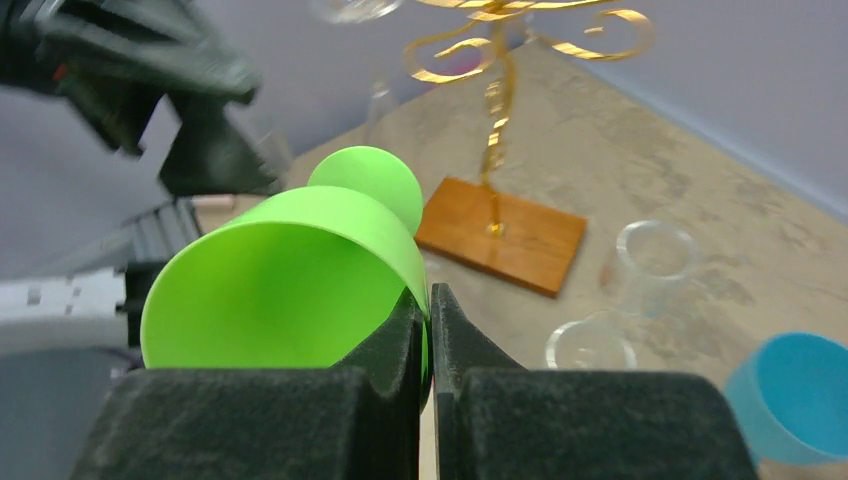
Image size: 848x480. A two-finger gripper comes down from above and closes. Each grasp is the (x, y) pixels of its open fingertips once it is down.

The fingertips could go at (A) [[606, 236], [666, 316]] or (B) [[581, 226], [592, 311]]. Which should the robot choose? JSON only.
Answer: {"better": "A", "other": "misses"}

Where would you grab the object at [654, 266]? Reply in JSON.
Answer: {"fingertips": [[600, 249], [696, 293]]}

